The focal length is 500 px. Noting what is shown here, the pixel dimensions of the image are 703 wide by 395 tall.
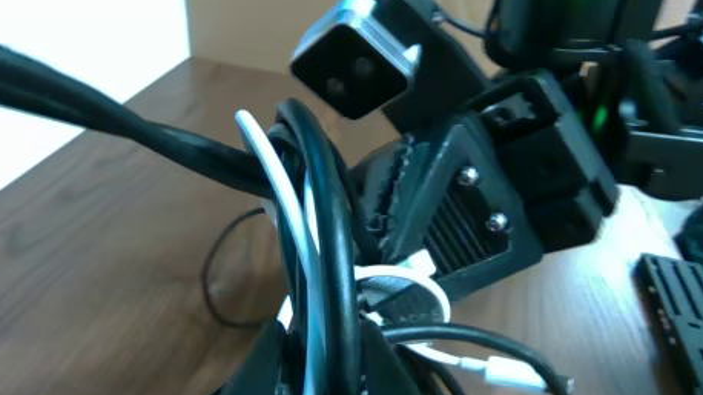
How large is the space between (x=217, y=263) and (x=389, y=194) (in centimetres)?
37.1

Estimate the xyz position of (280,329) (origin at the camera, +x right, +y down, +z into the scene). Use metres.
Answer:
(-0.013, 0.023, 0.088)

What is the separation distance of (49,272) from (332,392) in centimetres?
50.4

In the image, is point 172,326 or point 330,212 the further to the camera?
point 172,326

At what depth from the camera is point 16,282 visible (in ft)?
1.533

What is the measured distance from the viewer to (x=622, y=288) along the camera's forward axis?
0.561 m

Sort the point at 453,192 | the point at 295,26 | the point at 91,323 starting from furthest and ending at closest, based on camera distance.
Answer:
1. the point at 295,26
2. the point at 91,323
3. the point at 453,192

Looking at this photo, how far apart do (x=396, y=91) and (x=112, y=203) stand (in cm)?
48.6

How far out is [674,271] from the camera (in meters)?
0.571

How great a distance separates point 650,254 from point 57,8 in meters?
0.774

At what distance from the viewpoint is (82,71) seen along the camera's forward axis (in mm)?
668

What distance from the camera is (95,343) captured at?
0.425 meters

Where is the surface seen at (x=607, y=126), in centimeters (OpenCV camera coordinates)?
(11.2, -3.1, 22.4)

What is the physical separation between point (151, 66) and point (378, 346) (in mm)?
868

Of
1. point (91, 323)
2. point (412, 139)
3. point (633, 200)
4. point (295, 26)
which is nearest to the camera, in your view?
point (412, 139)

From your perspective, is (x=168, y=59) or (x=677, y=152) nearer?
(x=677, y=152)

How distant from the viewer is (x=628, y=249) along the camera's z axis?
24.36 inches

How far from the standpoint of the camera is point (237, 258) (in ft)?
1.731

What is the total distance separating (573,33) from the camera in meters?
0.221

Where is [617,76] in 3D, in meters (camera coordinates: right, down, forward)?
(0.118, -0.054, 0.224)

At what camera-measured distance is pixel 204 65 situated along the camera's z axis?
36.77 inches

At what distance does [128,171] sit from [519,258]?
0.564 metres
